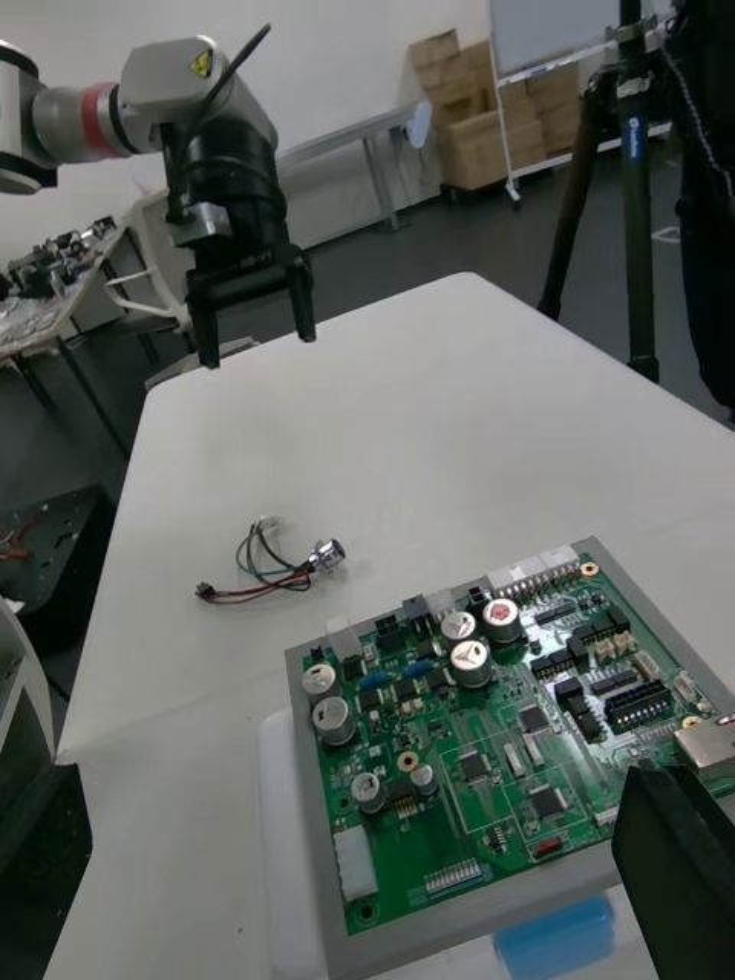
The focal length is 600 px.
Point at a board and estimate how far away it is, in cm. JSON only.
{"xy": [496, 798], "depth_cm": 25.1}
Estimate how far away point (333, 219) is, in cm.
514.3
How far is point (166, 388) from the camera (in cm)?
124.4
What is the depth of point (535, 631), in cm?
31.3
